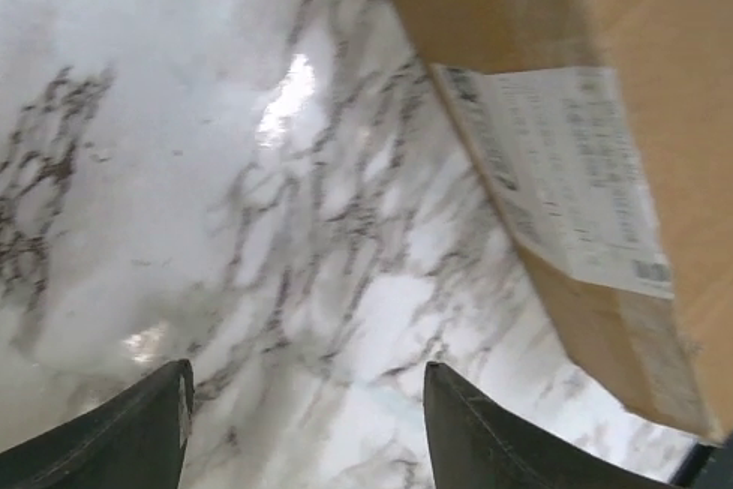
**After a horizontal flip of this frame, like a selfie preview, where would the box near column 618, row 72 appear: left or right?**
left

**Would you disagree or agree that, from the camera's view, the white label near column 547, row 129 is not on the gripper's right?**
disagree

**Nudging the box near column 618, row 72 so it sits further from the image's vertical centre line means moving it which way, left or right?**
right

